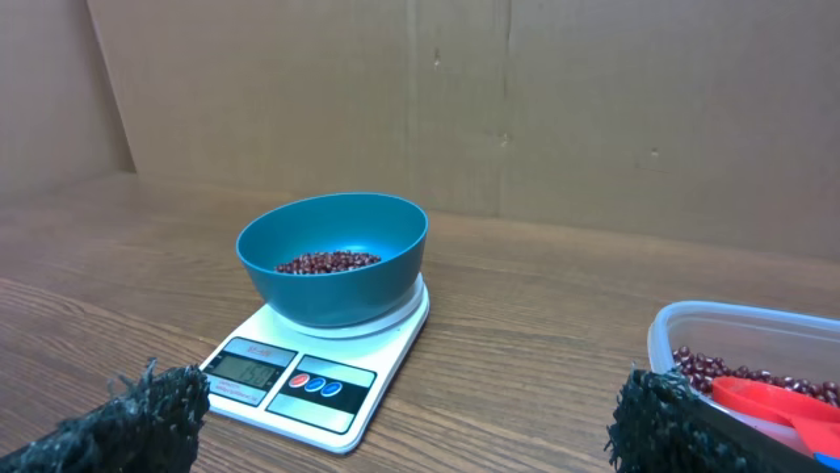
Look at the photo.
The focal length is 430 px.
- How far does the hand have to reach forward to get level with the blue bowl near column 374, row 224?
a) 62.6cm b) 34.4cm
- b
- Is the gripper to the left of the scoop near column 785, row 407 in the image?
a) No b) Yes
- b
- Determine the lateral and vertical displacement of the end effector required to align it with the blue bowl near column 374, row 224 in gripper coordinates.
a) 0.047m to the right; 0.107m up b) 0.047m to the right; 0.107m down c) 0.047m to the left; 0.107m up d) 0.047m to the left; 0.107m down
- d
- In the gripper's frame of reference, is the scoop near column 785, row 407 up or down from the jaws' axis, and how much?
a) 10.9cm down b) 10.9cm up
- a
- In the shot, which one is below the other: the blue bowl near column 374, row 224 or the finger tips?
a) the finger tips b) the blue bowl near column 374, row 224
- a
